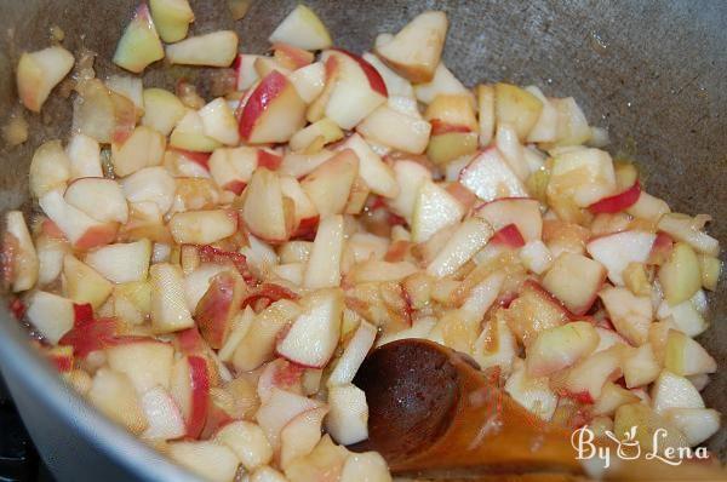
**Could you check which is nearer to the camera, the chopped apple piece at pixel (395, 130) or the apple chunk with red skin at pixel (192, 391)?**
apple chunk with red skin

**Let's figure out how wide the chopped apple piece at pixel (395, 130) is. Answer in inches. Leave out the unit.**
0.5

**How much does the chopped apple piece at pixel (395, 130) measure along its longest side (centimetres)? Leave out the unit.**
2.3

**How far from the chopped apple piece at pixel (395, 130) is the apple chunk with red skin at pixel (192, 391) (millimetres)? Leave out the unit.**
128

